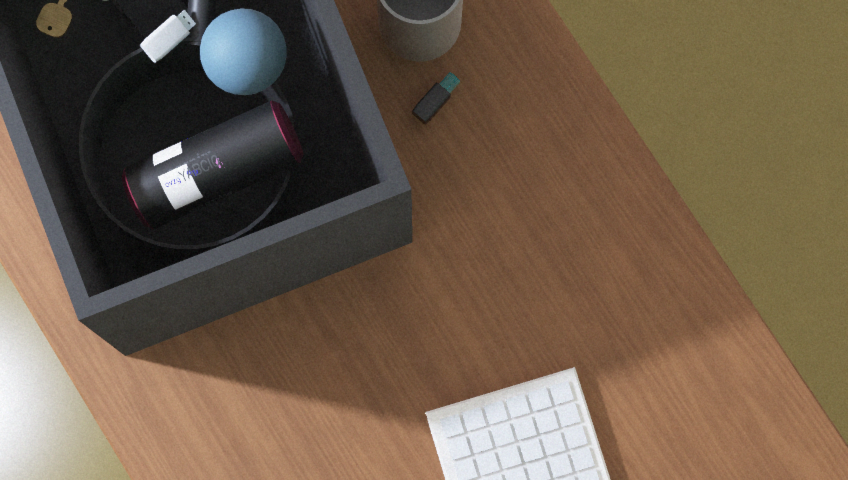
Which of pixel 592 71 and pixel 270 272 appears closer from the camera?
pixel 270 272

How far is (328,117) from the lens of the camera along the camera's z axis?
159.8 centimetres

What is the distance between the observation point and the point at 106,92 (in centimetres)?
149.1

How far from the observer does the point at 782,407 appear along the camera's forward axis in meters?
1.558

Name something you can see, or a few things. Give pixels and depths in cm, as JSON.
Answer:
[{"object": "key", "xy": [54, 19], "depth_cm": 161.0}, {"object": "plug", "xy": [435, 98], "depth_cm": 159.0}]

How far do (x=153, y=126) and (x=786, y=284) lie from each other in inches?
42.91

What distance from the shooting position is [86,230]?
1.519 m

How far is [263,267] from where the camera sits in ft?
4.691

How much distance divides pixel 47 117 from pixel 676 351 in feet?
1.852

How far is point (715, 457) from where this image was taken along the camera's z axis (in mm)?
1550

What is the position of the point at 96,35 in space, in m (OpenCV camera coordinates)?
(-0.283, -0.177, 1.611)

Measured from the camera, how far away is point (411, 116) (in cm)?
160.2

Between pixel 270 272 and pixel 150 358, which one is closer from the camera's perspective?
pixel 270 272

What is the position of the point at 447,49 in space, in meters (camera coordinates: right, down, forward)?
(0.020, -0.164, 1.607)

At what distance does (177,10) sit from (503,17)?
281 millimetres

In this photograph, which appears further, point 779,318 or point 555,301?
point 779,318

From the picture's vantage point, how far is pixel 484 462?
153.2 cm

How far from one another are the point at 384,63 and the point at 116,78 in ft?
0.805
